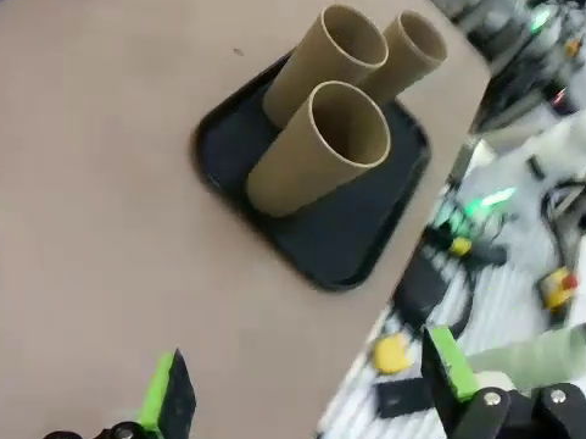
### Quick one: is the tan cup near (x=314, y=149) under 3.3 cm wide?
No.

